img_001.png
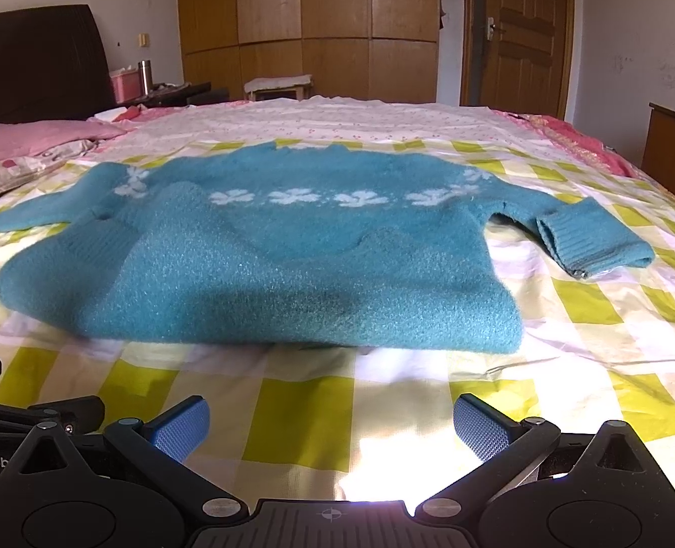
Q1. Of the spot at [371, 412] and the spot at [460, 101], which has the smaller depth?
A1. the spot at [371, 412]

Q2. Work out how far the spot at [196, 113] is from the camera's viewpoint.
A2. 115.5 centimetres

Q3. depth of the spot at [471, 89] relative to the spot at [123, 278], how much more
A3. 233.6 centimetres

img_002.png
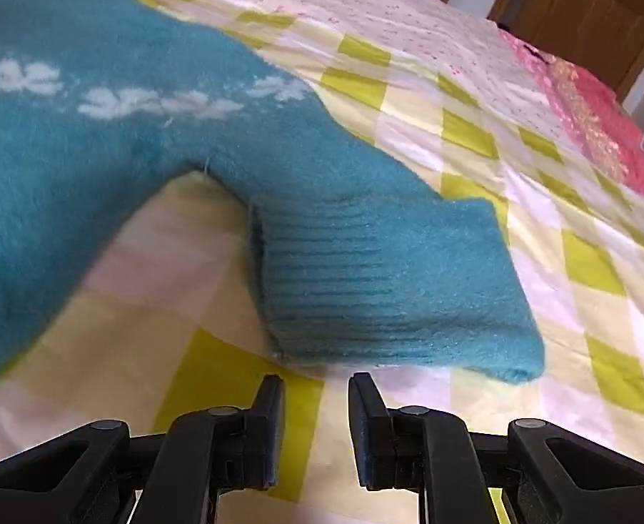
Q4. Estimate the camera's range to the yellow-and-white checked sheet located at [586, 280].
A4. 36.2 centimetres

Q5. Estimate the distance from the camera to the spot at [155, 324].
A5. 19.7 centimetres

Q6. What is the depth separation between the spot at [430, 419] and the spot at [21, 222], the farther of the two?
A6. 10.0 centimetres

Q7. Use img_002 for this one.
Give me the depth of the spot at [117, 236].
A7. 22.0 centimetres

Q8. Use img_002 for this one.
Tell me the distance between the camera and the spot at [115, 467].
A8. 7.3 centimetres

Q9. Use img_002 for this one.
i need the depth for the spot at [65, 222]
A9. 19.8 centimetres

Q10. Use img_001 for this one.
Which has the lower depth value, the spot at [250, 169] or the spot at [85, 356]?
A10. the spot at [85, 356]

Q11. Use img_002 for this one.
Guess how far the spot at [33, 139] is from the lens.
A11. 22.9 centimetres

